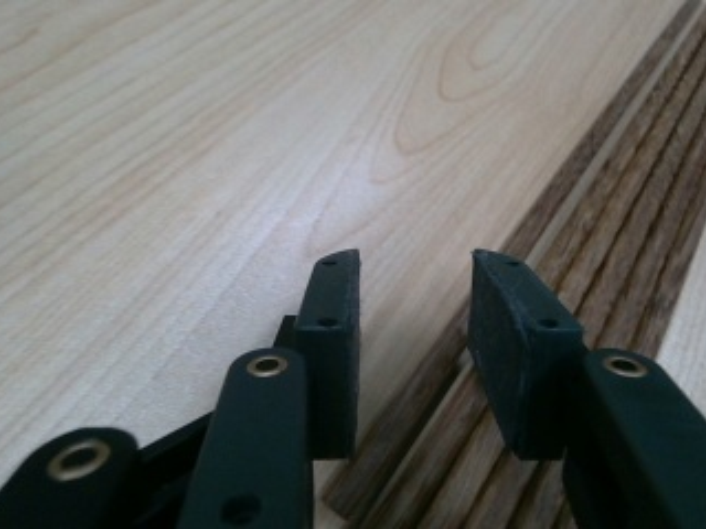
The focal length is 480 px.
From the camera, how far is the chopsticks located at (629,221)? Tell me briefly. Estimated at 0.136 m.
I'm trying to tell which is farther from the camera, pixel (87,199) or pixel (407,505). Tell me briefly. Probably pixel (87,199).
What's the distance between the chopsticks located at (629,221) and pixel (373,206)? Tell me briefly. Roughly 0.075 m.
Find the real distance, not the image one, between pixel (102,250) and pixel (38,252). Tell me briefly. Roughly 0.015 m.
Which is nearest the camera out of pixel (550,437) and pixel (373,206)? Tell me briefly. Pixel (550,437) sits closer.
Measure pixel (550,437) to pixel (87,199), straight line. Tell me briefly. I get 0.126 m.
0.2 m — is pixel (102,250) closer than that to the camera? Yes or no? Yes
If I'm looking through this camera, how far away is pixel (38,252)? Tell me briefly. Roughly 0.122 m from the viewpoint.
